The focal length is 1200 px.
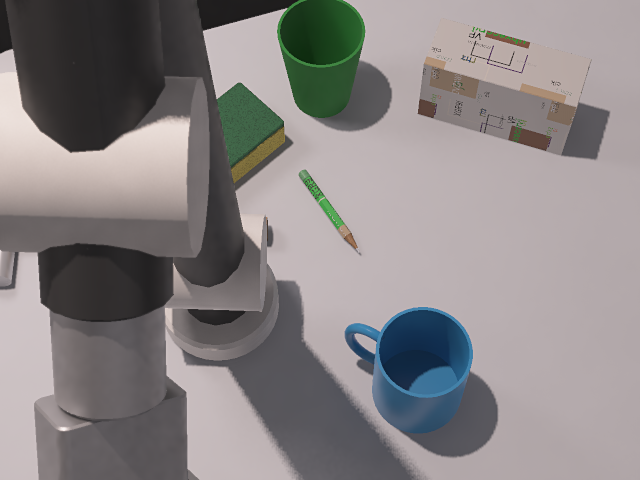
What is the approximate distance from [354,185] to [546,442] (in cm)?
33.5

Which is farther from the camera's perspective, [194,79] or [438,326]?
[438,326]

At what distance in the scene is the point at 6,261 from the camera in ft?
3.982

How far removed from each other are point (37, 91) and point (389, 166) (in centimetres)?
77.0

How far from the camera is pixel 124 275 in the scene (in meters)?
0.589

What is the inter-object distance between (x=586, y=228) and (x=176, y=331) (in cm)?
43.8

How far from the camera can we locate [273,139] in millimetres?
1275

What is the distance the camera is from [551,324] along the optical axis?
120.4 centimetres

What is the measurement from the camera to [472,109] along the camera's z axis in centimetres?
127.3

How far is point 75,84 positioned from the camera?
53.7cm

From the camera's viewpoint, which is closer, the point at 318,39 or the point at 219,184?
the point at 219,184

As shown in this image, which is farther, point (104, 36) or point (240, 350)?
point (240, 350)

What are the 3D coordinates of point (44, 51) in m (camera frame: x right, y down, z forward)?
(-0.122, -0.083, 0.530)

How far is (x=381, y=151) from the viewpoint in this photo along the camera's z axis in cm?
129.6

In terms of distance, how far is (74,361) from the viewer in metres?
0.610

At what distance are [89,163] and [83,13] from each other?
2.92 inches

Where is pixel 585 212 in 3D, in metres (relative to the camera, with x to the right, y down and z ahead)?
(0.279, -0.029, 1.261)
